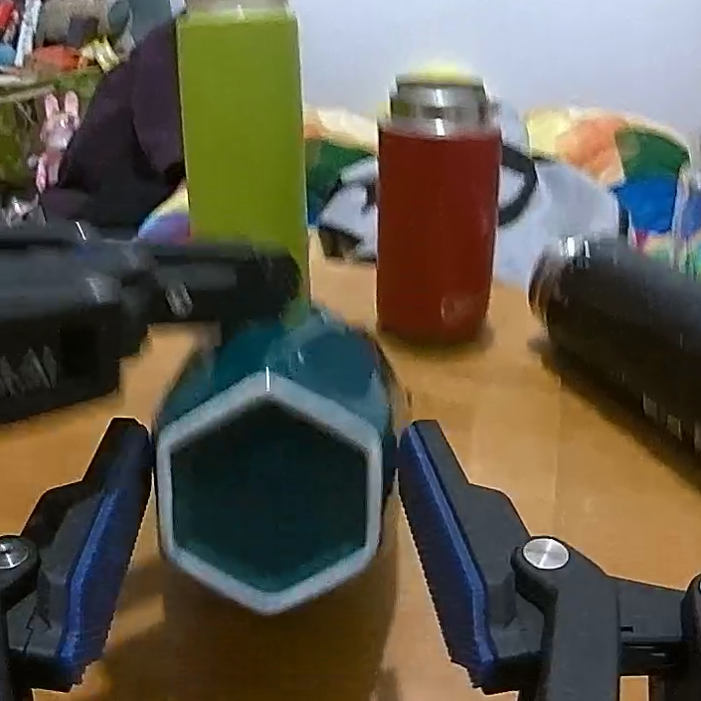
**Question:** Of the two ends of the x-interval covering the green bottle at (240, 75) and the red flask, which, right or left, is set by the red flask? Format: JSON
**Answer:** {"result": "right"}

**Question:** Which side of the frame, left or right, would you cut away to lose the green bottle at (240, 75) while keeping the red flask? Format: JSON
**Answer:** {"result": "left"}

**Question:** Switching sharp focus from the green bottle at (240, 75) to the teal cup, should the focus distance move nearer or farther? Format: JSON
**Answer:** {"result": "nearer"}

**Question:** If the teal cup were perfectly sharp in this shot, would any blur on the green bottle at (240, 75) come from it being in front of the focus or behind the focus? Format: JSON
**Answer:** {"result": "behind the focus"}

